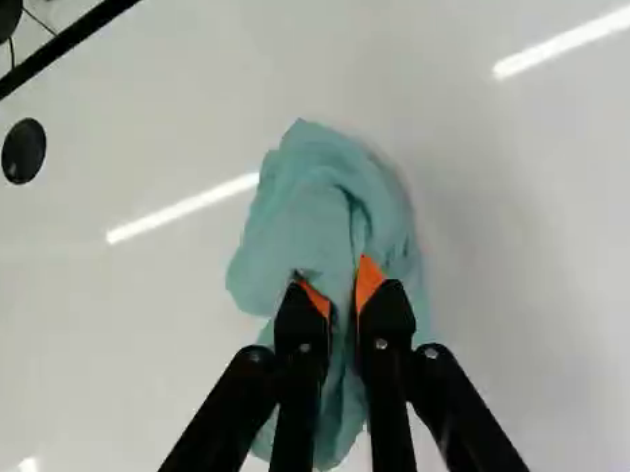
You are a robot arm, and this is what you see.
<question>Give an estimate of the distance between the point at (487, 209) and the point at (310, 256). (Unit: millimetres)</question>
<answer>180</answer>
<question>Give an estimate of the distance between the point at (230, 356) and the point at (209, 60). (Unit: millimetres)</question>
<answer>315</answer>
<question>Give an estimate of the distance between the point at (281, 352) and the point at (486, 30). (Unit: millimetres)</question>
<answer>302</answer>
